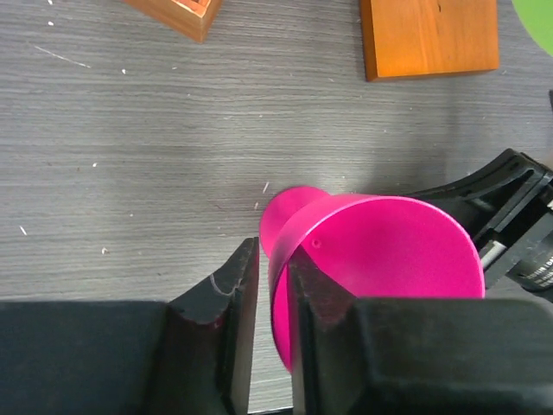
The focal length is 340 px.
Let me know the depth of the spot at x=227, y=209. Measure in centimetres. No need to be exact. 28 cm.
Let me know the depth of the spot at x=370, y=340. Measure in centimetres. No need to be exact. 4 cm.
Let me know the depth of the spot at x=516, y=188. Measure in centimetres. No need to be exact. 22 cm.
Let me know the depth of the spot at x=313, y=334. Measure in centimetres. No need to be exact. 7 cm.
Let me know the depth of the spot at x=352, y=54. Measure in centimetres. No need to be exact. 29 cm.
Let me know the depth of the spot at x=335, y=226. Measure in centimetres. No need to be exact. 19 cm.
